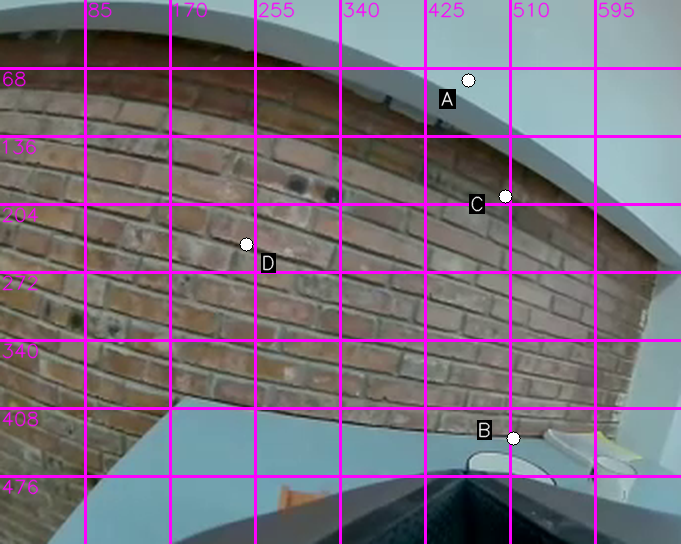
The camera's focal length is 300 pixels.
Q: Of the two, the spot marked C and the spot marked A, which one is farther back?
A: the spot marked C
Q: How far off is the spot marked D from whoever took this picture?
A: ~23.2 in
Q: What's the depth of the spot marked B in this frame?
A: ~23.1 in
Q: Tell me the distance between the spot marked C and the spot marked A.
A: ~10.9 in
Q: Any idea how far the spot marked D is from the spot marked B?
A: ~29.7 in
